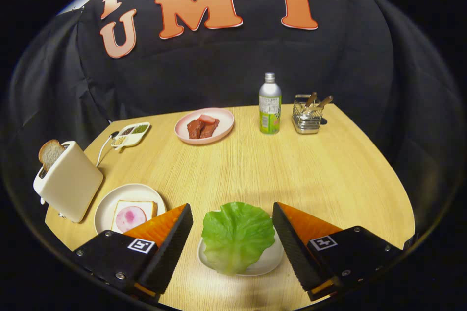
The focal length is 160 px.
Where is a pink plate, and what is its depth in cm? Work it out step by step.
Position in the image: (218, 113)
Edges: (175, 132), (234, 119)
Size in the image = √((234 − 175)² + (132 − 119)²) = 60 px
Physical size ≈ 20.3 cm
Distance from the camera = focal length × physical size / size in the image = 160 × 20.3 / 60 = 54.1 cm
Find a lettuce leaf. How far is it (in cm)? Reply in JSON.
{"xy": [237, 233], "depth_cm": 16.0}
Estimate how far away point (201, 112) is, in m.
0.604
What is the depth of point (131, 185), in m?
0.310
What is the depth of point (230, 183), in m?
0.335
